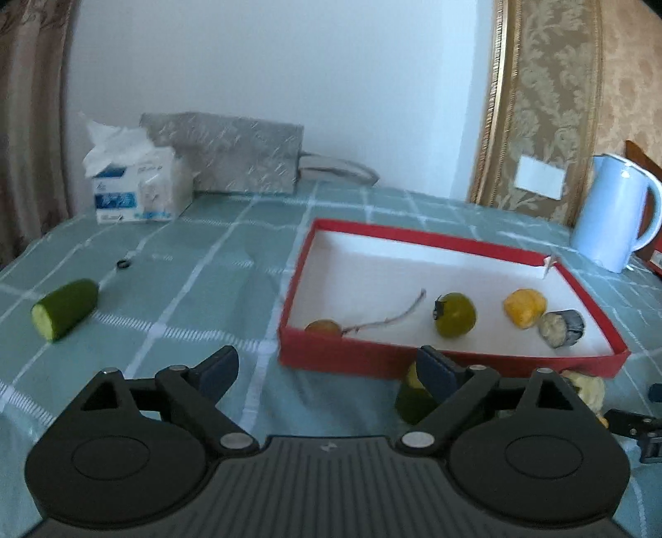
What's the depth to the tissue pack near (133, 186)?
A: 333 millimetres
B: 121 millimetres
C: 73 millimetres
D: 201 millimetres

A

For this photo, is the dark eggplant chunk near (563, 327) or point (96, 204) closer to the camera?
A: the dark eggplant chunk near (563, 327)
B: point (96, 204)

A

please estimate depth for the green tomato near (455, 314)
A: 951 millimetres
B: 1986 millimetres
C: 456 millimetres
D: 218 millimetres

D

